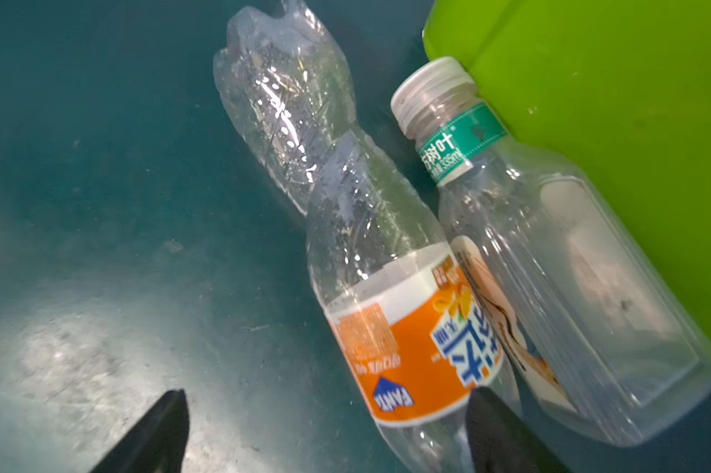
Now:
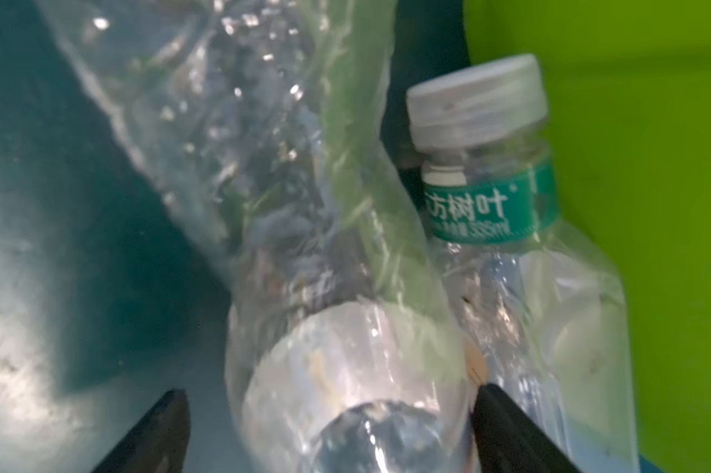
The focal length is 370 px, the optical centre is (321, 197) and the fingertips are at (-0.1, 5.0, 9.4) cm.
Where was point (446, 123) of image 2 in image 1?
[406, 111]
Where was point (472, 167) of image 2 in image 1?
[428, 127]
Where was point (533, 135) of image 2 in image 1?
[461, 95]
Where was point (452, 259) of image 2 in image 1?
[441, 189]
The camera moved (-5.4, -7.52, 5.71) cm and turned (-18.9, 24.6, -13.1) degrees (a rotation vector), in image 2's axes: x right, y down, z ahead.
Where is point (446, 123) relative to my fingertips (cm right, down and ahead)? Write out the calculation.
In image 1: (406, 111)
Lens distortion: small
Without the rotation = (406, 111) rotated by (18.9, -24.6, 13.1) degrees = (280, -25)
Shift in x = 280 − 446 = -166 px
Pixels from centre = 280 − 321 = -41 px
Depth = (focal length × move right − pixels from centre × move ahead) ÷ shift = (370 × (-5.4) − (-41) × 5.71) ÷ (-166) = (-1998 − (-234.11)) ÷ (-166) = -1763.89 ÷ (-166) = 10.6 cm
Right of the camera = (x − centre x) × depth ÷ focal length = (446 − 321) × 10.6 ÷ 370 = 3.6 cm
Down from the camera = (y − centre y) × depth ÷ focal length = (123 − 197) × 10.6 ÷ 370 = -2.1 cm
From the fingertips = (right, down, depth) − fingertips = (3.6, -2.1, 10.6) − (-0.1, 5.0, 9.4) = (3.7, -7.1, 1.2) cm
If I closed now, would that point be between the fingertips? no
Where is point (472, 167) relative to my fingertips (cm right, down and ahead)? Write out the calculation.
In image 1: (428, 127)
Lens distortion: small
Without the rotation = (428, 127) rotated by (18.9, -24.6, 13.1) degrees = (298, 3)
Shift in x = 298 − 472 = -174 px
Pixels from centre = 298 − 321 = -23 px
Depth = (focal length × move right − pixels from centre × move ahead) ÷ shift = (370 × (-5.4) − (-23) × 5.71) ÷ (-174) = (-1998 − (-131.33)) ÷ (-174) = -1866.67 ÷ (-174) = 10.7 cm
Right of the camera = (x − centre x) × depth ÷ focal length = (472 − 321) × 10.7 ÷ 370 = 4.4 cm
Down from the camera = (y − centre y) × depth ÷ focal length = (167 − 197) × 10.7 ÷ 370 = -0.9 cm
From the fingertips = (right, down, depth) − fingertips = (4.4, -0.9, 10.7) − (-0.1, 5.0, 9.4) = (4.5, -5.9, 1.3) cm
If I closed now, would that point be between the fingertips? no
